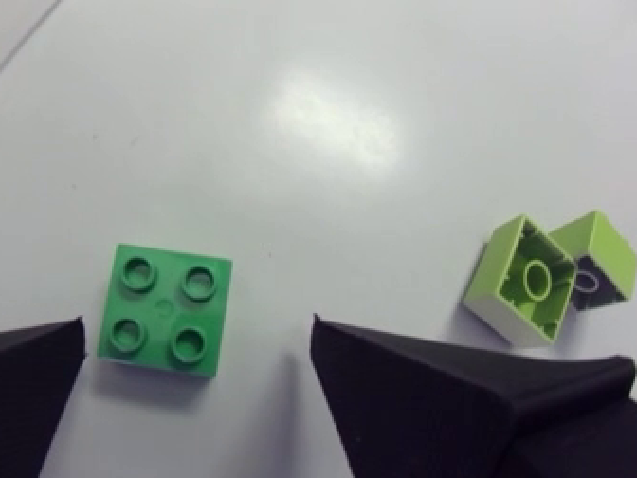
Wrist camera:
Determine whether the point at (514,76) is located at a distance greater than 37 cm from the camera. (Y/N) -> N.
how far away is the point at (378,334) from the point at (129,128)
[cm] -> 10.6
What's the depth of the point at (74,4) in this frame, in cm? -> 14.1
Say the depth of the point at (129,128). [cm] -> 13.3
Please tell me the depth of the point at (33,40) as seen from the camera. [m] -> 0.133
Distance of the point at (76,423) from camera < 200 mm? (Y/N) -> Y.
